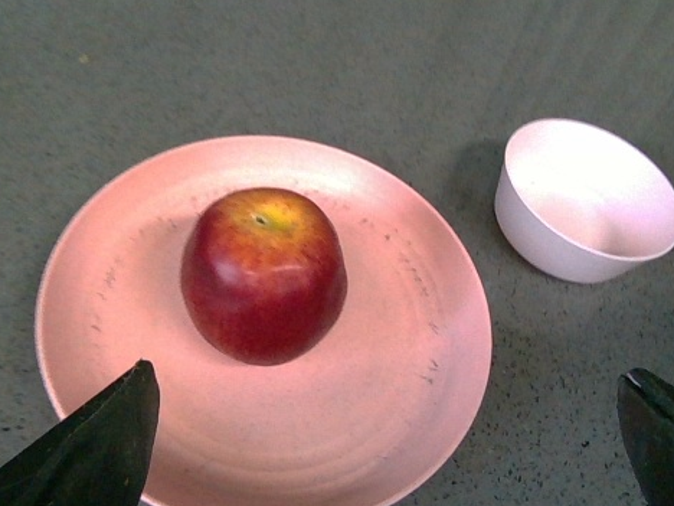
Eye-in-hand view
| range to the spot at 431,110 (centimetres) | 45.4 |
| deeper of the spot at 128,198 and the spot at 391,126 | spot at 391,126 |
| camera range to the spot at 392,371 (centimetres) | 29.8 |
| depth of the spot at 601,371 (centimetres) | 32.8 |
